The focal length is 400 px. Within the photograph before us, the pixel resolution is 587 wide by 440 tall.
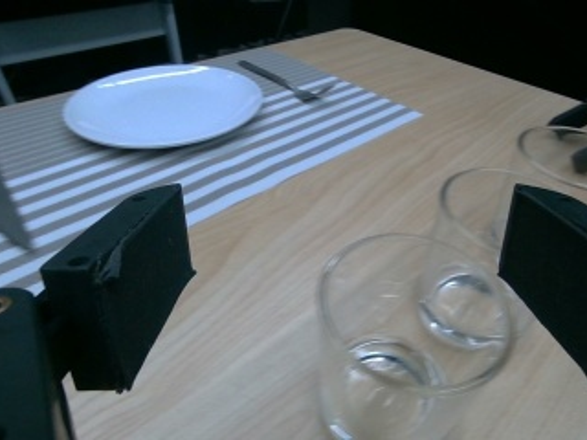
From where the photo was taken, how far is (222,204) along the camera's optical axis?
0.331m

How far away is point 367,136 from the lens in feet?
1.397

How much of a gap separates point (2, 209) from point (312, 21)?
4.856ft

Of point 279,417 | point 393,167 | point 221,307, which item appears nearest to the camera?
point 279,417

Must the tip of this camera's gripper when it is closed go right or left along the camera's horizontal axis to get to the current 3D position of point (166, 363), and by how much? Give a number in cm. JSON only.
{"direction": "left", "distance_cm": 8.3}

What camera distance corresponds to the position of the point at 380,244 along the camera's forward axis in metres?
0.182

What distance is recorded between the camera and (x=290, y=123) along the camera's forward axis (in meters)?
0.442

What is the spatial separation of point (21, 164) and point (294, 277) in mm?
278

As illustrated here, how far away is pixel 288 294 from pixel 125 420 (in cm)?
11.3

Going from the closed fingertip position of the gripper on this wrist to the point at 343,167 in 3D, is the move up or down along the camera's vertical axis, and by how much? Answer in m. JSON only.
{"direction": "up", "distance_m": 0.045}

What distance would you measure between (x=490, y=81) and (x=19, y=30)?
186.1cm

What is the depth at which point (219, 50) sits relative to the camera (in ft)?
8.228

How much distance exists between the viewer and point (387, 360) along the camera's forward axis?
0.741 ft

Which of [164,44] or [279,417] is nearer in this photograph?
[279,417]

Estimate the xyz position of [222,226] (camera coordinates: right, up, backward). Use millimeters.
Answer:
(-54, -5, -312)

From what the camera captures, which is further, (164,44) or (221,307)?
(164,44)

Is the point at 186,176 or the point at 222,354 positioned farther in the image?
the point at 186,176

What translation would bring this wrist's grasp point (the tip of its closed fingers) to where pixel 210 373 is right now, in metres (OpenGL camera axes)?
(-0.059, -0.089, -0.117)

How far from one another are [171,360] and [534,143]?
0.864 ft

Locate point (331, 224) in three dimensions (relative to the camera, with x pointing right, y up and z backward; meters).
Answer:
(0.030, -0.004, -0.317)

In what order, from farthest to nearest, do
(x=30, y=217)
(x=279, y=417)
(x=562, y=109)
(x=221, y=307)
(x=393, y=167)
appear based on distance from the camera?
1. (x=562, y=109)
2. (x=393, y=167)
3. (x=30, y=217)
4. (x=221, y=307)
5. (x=279, y=417)

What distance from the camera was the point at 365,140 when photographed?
41.9 centimetres

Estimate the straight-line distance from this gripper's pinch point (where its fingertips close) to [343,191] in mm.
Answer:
245

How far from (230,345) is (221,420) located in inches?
1.68

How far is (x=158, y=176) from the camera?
360 millimetres

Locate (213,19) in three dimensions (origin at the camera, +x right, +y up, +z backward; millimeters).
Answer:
(-467, 1187, -2382)

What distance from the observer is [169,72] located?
516 millimetres
